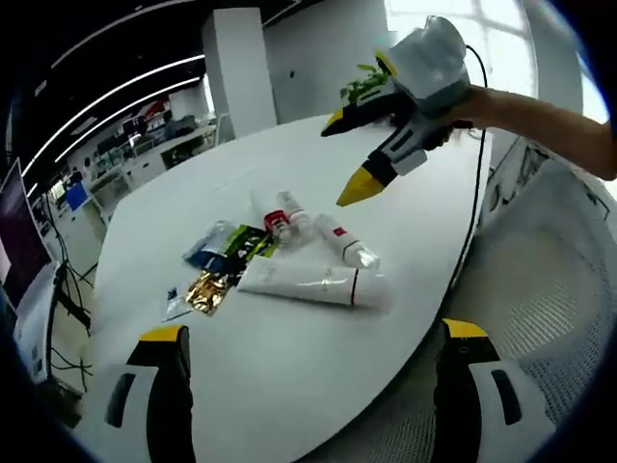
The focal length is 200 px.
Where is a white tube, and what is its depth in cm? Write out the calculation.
Pixel: (337, 285)
Opposite edges: (312, 300), (316, 266)
Span in pixels = √((316 - 312)² + (300 - 266)²) = 34 px
Physical span ≈ 4.1 cm
Distance from the camera = focal length × physical span / span in pixels = 200 × 4.1 / 34 = 24.1 cm
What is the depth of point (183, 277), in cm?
28.6
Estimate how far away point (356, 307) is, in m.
0.22
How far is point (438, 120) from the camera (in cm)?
13.5
